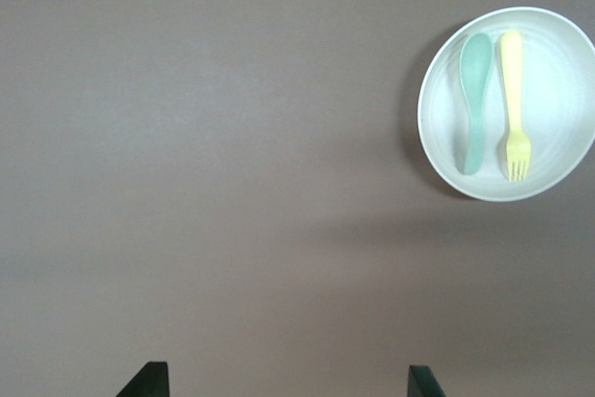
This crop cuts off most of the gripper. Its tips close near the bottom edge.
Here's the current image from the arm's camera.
| fingers to the spoon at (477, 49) forward along the gripper's axis | 11.2 in. |
| jaws-to-fork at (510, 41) translation | 8.7 in to the right; 9.7 in up; 11.4 in forward. |
| sideways move to the spoon | 7.2 in to the right. |
